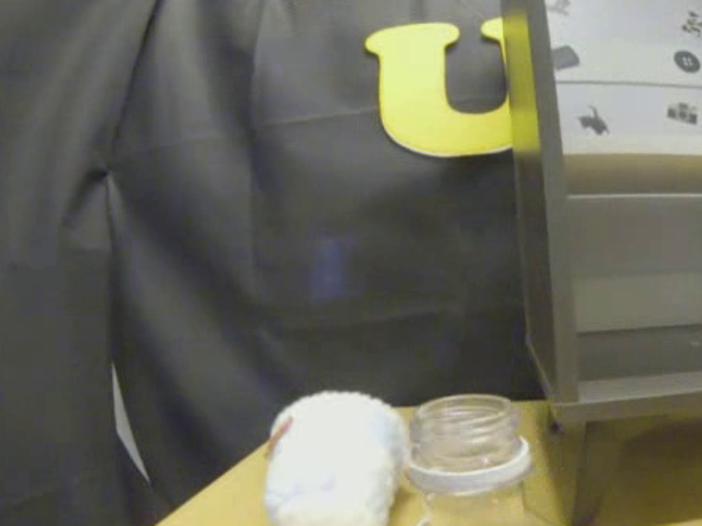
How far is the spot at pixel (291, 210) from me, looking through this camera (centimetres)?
I'd say 87.0 cm.
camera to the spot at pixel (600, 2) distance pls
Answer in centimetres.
The camera is 58.6 cm from the spot at pixel (600, 2).
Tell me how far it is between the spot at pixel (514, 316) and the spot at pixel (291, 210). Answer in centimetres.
I get 42.6 cm.
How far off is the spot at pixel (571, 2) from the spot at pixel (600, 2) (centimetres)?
approx 4.2 cm
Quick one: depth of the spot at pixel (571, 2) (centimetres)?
Approximately 59.8 cm.
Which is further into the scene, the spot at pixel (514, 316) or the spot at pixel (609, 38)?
Farther: the spot at pixel (514, 316)
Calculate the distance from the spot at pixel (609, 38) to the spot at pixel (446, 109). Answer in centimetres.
Approximately 29.8 cm.
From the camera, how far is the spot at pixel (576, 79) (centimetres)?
Close to 59.3 cm.
